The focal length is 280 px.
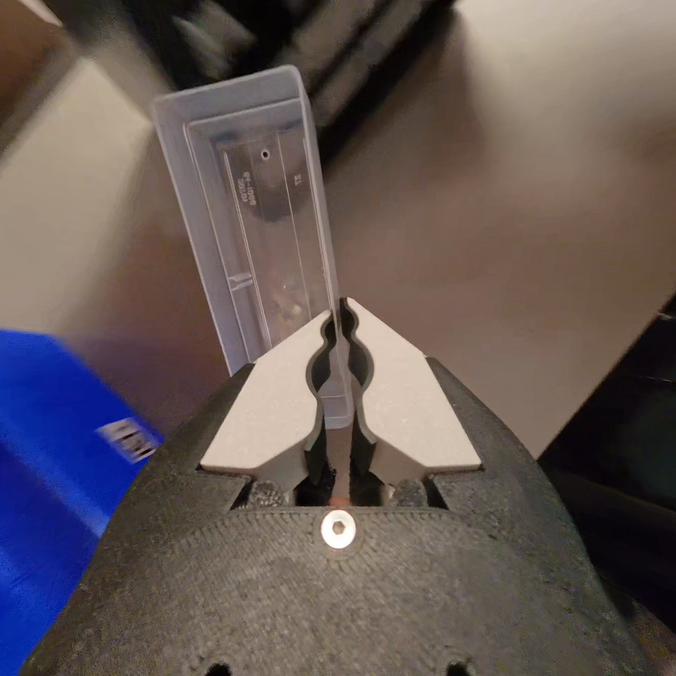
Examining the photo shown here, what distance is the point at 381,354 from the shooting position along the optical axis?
0.099 meters

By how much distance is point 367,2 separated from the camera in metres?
0.183

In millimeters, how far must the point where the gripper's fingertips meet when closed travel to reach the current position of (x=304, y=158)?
84

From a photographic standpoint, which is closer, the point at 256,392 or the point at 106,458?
the point at 256,392

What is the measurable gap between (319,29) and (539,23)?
0.776 ft

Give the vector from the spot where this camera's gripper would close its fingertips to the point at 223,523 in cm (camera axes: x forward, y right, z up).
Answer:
(-10.1, -2.1, -5.0)

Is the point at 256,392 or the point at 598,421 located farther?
the point at 598,421

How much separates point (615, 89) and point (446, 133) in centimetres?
15.1

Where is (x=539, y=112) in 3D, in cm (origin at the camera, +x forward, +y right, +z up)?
(25.3, 18.0, 20.1)

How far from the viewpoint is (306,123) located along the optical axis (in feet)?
0.405

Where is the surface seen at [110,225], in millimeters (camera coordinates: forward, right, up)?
(270, -216, 107)

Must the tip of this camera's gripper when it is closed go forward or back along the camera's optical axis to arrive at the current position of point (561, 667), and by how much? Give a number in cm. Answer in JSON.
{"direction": "back", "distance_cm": 11.5}

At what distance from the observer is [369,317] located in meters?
0.120

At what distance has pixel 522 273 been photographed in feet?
0.826

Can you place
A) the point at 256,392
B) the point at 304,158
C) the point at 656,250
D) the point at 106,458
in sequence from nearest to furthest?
the point at 256,392 < the point at 304,158 < the point at 106,458 < the point at 656,250

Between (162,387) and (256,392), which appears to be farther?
(162,387)

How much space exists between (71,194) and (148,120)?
102mm

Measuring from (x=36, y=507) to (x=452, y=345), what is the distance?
415 mm

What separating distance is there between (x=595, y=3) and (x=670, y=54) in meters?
0.079

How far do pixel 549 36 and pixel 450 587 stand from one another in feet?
1.346

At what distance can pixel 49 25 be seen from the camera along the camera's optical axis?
0.905 ft

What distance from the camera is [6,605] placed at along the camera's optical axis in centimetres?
25.2

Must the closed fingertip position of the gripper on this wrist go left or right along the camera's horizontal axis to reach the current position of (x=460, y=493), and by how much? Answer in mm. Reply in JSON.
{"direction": "right", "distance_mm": 25}

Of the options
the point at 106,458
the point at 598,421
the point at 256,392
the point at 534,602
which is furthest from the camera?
the point at 598,421

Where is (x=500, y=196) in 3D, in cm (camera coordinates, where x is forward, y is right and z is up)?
(25.4, 14.6, 12.6)

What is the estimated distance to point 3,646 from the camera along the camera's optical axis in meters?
0.233

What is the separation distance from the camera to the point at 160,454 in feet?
0.221
